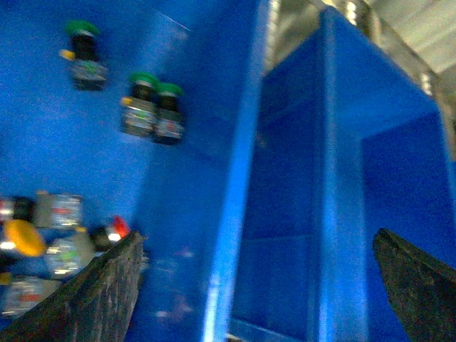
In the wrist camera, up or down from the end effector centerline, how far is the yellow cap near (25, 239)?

0.102 m down

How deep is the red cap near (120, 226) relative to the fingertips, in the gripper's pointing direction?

0.159 m

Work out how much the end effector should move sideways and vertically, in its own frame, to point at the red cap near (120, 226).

0.124 m left, then 0.132 m down

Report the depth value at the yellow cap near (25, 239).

0.246 m

